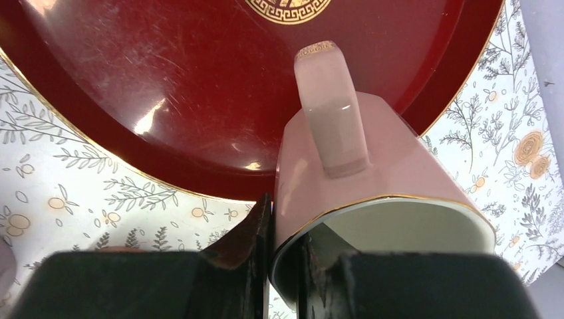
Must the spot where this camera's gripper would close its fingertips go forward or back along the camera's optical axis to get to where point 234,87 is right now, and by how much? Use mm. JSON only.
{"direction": "forward", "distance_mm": 36}

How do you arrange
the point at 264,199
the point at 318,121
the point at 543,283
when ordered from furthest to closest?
the point at 543,283, the point at 264,199, the point at 318,121

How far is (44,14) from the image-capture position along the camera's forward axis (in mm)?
143

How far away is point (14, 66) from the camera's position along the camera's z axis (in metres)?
0.129

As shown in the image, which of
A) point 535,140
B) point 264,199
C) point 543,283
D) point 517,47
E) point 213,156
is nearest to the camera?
point 264,199

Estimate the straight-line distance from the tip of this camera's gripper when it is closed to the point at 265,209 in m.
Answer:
0.037

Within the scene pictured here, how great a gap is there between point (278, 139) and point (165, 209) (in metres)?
0.096

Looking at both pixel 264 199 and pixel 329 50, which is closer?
pixel 329 50

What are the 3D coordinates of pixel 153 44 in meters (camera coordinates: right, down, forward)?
(-0.075, -0.067, 0.162)

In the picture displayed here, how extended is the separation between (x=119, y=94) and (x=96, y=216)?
0.087 m

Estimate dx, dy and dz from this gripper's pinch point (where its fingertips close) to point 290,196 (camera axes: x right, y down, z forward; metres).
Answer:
(0.003, -0.006, -0.042)

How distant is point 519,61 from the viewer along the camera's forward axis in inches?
10.11

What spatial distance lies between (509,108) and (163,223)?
328mm

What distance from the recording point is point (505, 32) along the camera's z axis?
23.9 cm

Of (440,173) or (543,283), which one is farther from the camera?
(543,283)

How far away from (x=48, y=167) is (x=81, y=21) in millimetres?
89

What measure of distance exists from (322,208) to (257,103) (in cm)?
11.9

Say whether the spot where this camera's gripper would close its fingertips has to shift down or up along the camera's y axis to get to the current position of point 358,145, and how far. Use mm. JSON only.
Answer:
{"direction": "up", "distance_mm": 24}

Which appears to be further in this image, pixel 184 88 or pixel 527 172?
pixel 527 172

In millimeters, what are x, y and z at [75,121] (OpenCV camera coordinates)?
(-108, -21, 146)

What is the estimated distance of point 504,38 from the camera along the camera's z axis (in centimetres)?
24.2

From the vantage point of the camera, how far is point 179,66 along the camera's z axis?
0.560 feet

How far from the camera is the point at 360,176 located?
100 mm

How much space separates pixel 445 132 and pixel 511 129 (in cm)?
8.7

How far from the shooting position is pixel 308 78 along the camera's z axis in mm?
93

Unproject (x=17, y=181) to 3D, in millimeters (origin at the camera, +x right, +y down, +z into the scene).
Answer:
(-161, 11, 171)

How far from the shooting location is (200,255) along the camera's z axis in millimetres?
34
